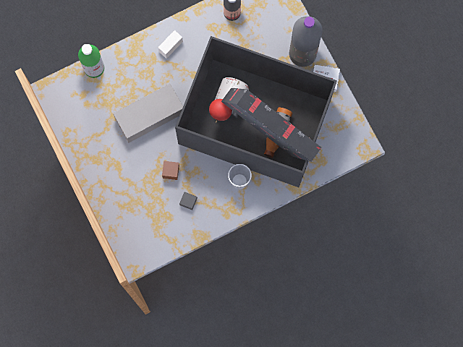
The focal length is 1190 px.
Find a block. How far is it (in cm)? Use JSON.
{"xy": [170, 44], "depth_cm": 372.7}
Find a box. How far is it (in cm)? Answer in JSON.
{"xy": [148, 113], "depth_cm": 366.8}
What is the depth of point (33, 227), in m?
4.608
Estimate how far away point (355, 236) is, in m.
4.603
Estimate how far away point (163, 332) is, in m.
4.527
